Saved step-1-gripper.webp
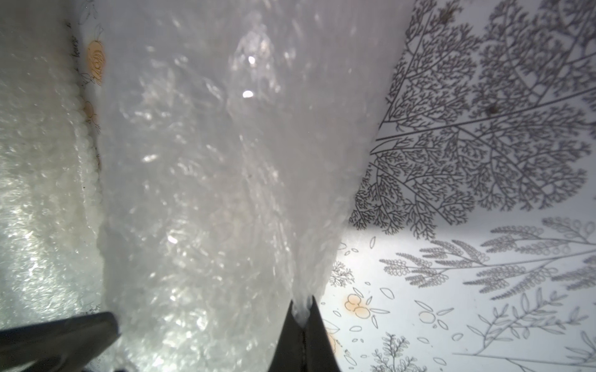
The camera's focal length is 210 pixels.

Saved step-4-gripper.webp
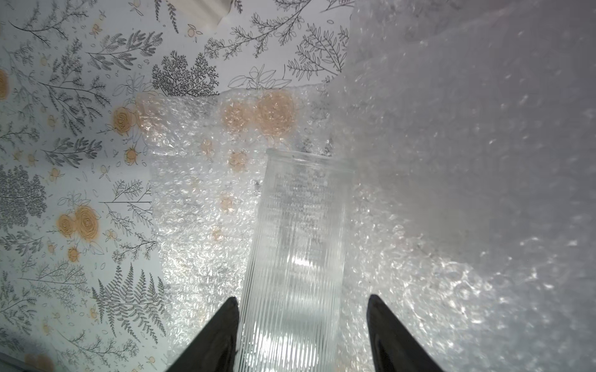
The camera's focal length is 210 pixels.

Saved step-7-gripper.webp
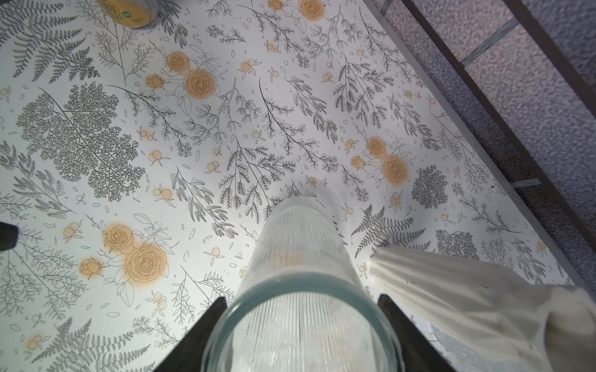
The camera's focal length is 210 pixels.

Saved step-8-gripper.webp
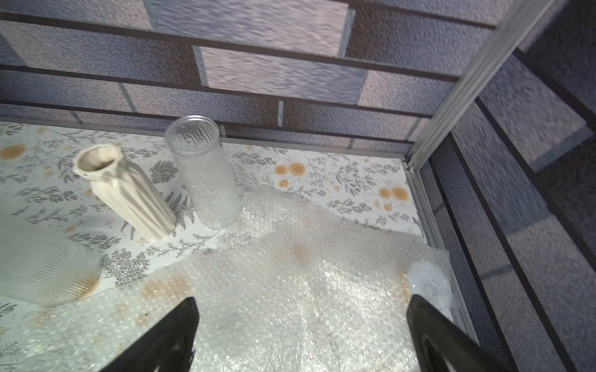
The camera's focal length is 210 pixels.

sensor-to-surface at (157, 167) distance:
0.485 m
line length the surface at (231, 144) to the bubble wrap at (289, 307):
0.385 m
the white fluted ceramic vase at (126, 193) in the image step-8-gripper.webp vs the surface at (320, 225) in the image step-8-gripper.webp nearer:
the white fluted ceramic vase at (126, 193) in the image step-8-gripper.webp
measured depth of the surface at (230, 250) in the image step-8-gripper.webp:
0.403 m
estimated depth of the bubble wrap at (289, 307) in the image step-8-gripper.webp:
0.361 m
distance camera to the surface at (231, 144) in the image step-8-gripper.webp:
0.550 m
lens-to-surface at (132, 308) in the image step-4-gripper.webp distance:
0.274 m
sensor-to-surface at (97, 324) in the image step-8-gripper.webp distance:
0.321 m
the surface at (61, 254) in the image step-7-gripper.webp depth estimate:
0.236 m
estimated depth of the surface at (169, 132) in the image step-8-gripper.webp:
0.283 m
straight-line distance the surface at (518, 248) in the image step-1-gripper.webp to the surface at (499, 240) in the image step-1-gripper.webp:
0.008 m
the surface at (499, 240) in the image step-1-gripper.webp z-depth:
0.098 m
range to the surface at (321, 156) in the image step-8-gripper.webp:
0.568 m
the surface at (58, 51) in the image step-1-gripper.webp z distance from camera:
0.155 m
